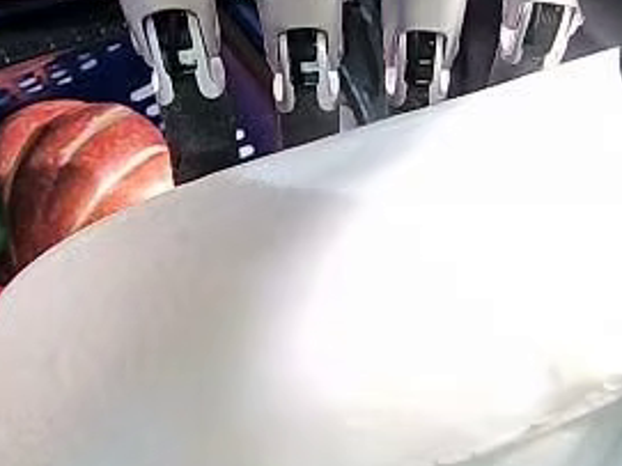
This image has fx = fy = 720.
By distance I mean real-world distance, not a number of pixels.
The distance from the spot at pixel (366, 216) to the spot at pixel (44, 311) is 50 millimetres.
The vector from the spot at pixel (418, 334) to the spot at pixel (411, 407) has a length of 11 millimetres.
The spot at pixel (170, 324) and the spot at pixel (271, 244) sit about 18 millimetres from each other.
